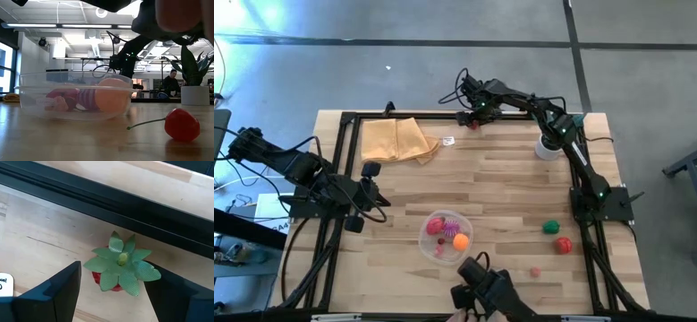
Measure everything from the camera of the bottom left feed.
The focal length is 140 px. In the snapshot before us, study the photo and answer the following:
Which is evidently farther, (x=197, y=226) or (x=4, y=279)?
(x=4, y=279)

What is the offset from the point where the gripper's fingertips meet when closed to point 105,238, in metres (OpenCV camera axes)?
(-0.007, -0.022, 0.003)

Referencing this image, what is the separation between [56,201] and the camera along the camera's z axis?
0.356ft

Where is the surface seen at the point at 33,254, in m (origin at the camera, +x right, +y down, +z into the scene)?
(-0.064, 0.012, 0.124)

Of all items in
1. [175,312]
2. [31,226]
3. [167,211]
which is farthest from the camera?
[31,226]

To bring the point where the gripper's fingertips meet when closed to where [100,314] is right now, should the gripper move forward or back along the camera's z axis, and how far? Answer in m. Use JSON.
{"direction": "forward", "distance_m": 0.020}

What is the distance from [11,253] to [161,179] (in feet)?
0.447

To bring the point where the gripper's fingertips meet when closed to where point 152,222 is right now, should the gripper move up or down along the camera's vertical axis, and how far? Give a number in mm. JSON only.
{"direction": "up", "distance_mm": 32}

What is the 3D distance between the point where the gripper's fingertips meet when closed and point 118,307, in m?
0.041

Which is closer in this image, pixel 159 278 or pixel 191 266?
pixel 159 278

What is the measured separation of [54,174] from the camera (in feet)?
0.333

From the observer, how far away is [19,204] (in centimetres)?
11.5

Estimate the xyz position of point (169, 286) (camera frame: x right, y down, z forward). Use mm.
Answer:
(31, 22, 73)

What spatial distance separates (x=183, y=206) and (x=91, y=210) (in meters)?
0.064

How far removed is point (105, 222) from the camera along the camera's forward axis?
0.110m

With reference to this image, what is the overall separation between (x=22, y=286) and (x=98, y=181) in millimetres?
117

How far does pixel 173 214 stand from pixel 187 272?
0.154 feet

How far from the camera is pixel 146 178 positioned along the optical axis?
0.100 metres

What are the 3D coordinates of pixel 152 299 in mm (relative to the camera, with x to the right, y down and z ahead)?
(28, 36, 91)

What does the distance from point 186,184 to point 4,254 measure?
15.8 centimetres

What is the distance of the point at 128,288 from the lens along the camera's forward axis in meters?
0.081

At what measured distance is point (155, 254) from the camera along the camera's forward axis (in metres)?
0.111

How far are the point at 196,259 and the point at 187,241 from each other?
17 millimetres

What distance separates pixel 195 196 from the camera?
3.90 inches

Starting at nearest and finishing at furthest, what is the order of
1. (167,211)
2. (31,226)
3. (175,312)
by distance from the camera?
(175,312) < (167,211) < (31,226)

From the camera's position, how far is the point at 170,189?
100 mm

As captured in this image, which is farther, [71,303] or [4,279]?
[4,279]
